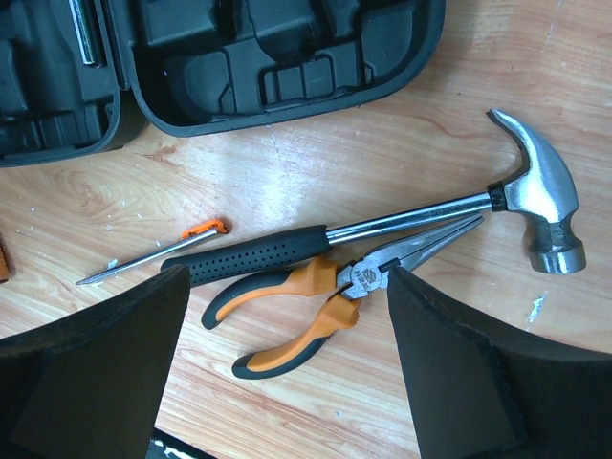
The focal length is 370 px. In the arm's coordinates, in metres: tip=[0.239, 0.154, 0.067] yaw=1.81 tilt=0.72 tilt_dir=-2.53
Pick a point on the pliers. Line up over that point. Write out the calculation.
Pliers: at (361, 276)
Where the gripper would land: (315, 249)
Offset right in the picture ~ 0.024 m
Offset up in the picture ~ -0.012 m
Picture right, in the arm's axes = (cos(yaw), sin(yaw)) = (cos(1.81), sin(1.81)) = (-0.237, 0.972)
Picture up, in the arm's axes = (-sin(yaw), cos(yaw)) = (-0.972, -0.237)
Move = offset right * picture right + offset up * picture up = 0.024 * (-0.237, 0.972) + (-0.012) * (-0.972, -0.237) = (0.006, 0.026) m
Goal = tip + move = (0.239, 0.154) + (0.006, 0.026) = (0.245, 0.180) m
Distance to move = sqrt(0.006**2 + 0.026**2) = 0.027 m
Lined up already (within 0.02 m)? 0.027 >= 0.02, so no
